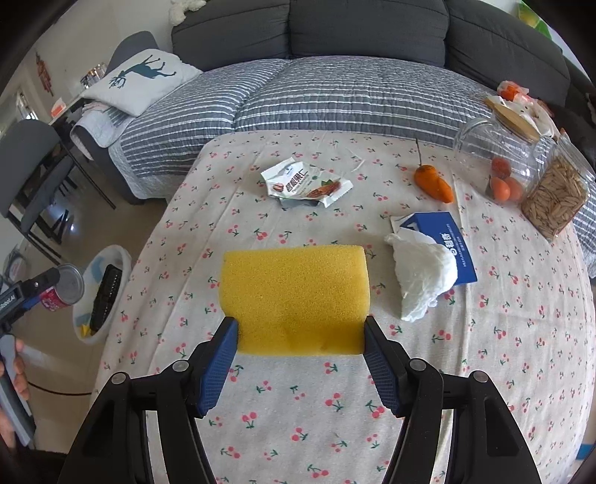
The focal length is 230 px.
* **distance from the striped sofa at pixel (335, 93) to the blue packet at pixel (447, 238) (centimetres):** 33.5
* **depth reading for the blue packet at pixel (447, 238) (centimetres):** 19.7
* **depth to the orange pepper at pixel (434, 182) (centimetres):** 23.9
* **point-to-point distance the black tray at pixel (106, 294)–the orange pepper at pixel (434, 182) (centimetres):** 49.2
* **straight-line distance the crumpled white tissue at pixel (425, 275) to the cherry-print tablecloth at pixel (335, 428) (centimetres):** 14.6
* **additional distance the striped sofa at pixel (335, 93) beyond the torn snack wrapper at pixel (307, 184) (centimetres):** 6.2
* **range to the black tray at pixel (106, 294) (centimetres):** 26.0
